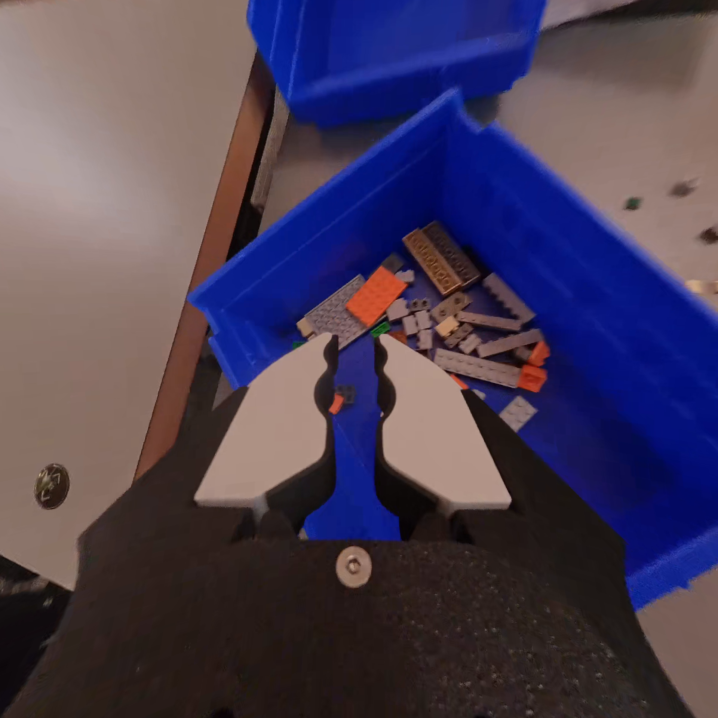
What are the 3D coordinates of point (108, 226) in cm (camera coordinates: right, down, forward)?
(-23.6, -12.5, 28.4)

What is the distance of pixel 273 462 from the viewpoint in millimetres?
70

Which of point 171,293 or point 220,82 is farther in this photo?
point 220,82

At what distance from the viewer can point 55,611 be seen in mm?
598

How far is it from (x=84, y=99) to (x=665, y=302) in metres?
0.55

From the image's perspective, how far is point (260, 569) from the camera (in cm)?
4.8

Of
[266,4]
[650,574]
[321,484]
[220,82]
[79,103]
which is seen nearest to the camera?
[321,484]

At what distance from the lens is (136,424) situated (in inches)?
9.43

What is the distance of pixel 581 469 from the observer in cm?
21.7

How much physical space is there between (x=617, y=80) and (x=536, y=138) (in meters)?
0.08

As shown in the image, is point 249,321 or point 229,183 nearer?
point 249,321

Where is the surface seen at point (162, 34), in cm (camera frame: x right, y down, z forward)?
(-20.6, -34.0, 31.6)

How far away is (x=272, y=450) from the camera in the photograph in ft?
0.24

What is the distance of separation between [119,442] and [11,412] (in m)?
0.13

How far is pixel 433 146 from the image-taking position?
20.3cm

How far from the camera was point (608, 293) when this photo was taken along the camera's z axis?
169 millimetres

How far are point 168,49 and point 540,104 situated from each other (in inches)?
14.68

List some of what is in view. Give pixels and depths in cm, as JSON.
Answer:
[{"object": "blue bin", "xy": [524, 218], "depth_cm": 18.9}, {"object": "orange plate", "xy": [376, 296], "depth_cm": 26.2}, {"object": "grey plate", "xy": [334, 316], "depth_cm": 27.5}, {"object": "brown brick", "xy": [431, 260], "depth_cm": 26.0}]
